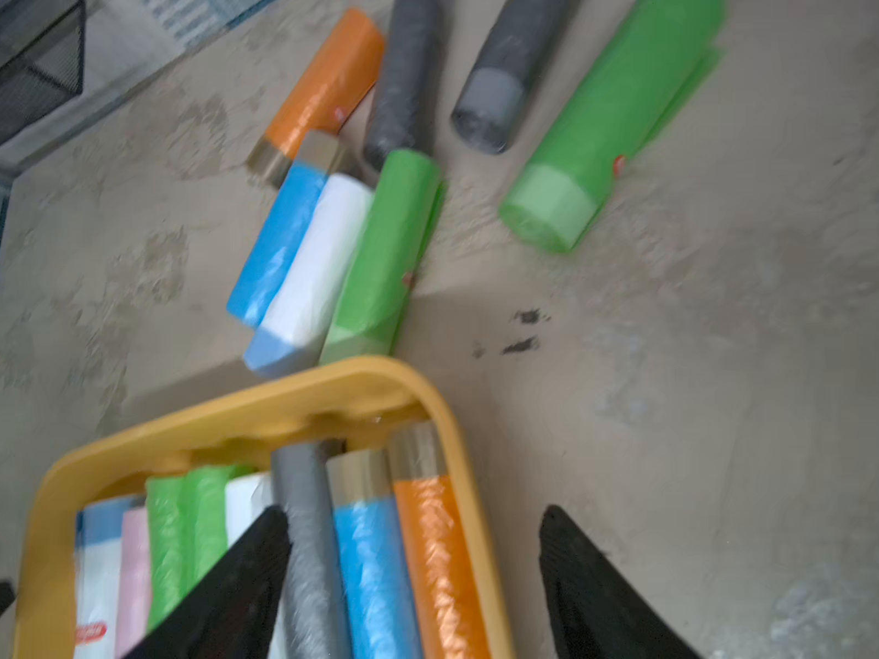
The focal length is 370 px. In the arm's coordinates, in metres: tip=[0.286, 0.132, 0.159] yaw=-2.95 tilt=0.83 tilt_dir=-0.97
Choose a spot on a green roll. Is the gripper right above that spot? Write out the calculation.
Green roll: at (658, 58)
Where the gripper would land: (510, 482)
Error right in the picture ≈ 0.102 m
Error up in the picture ≈ 0.216 m
Picture right, in the arm's axes = (cos(yaw), sin(yaw)) = (cos(-2.95), sin(-2.95)) = (-0.982, -0.190)
Picture up, in the arm's axes = (-sin(yaw), cos(yaw)) = (0.190, -0.982)
Move = error right × picture right + error up × picture up = 0.102 × (-0.982, -0.190) + 0.216 × (0.190, -0.982) = (-0.059, -0.231) m
New position = tip + move = (0.286, 0.132) + (-0.059, -0.231) = (0.227, -0.099) m
Length of the move = √((-0.059)² + (-0.231)²) = 0.238 m
Lined up (within 0.02 m)? 0.238 ≥ 0.02, so no
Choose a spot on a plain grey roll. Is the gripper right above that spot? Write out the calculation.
Plain grey roll: at (315, 598)
Where the gripper would land: (510, 482)
Error right in the picture ≈ -0.105 m
Error up in the picture ≈ -0.058 m
Picture right, in the arm's axes = (cos(yaw), sin(yaw)) = (cos(-2.95), sin(-2.95)) = (-0.982, -0.190)
Picture up, in the arm's axes = (-sin(yaw), cos(yaw)) = (0.190, -0.982)
Move = error right × picture right + error up × picture up = -0.105 × (-0.982, -0.190) + (-0.058) × (0.190, -0.982) = (0.092, 0.077) m
New position = tip + move = (0.286, 0.132) + (0.092, 0.077) = (0.378, 0.209) m
Length of the move = √(0.092² + 0.077²) = 0.120 m
Lined up (within 0.02 m)? 0.120 ≥ 0.02, so no
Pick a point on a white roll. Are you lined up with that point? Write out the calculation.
White roll: at (289, 337)
Where the gripper would land: (510, 482)
Error right in the picture ≈ -0.145 m
Error up in the picture ≈ 0.088 m
Picture right, in the arm's axes = (cos(yaw), sin(yaw)) = (cos(-2.95), sin(-2.95)) = (-0.982, -0.190)
Picture up, in the arm's axes = (-sin(yaw), cos(yaw)) = (0.190, -0.982)
Move = error right × picture right + error up × picture up = -0.145 × (-0.982, -0.190) + 0.088 × (0.190, -0.982) = (0.159, -0.059) m
New position = tip + move = (0.286, 0.132) + (0.159, -0.059) = (0.445, 0.073) m
Length of the move = √(0.159² + (-0.059)²) = 0.170 m
Lined up (within 0.02 m)? 0.170 ≥ 0.02, so no
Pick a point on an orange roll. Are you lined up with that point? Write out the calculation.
Orange roll: at (337, 81)
Where the gripper would land: (510, 482)
Error right in the picture ≈ -0.116 m
Error up in the picture ≈ 0.290 m
Picture right, in the arm's axes = (cos(yaw), sin(yaw)) = (cos(-2.95), sin(-2.95)) = (-0.982, -0.190)
Picture up, in the arm's axes = (-sin(yaw), cos(yaw)) = (0.190, -0.982)
Move = error right × picture right + error up × picture up = -0.116 × (-0.982, -0.190) + 0.290 × (0.190, -0.982) = (0.169, -0.263) m
New position = tip + move = (0.286, 0.132) + (0.169, -0.263) = (0.455, -0.131) m
Length of the move = √(0.169² + (-0.263)²) = 0.313 m
Lined up (within 0.02 m)? 0.313 ≥ 0.02, so no
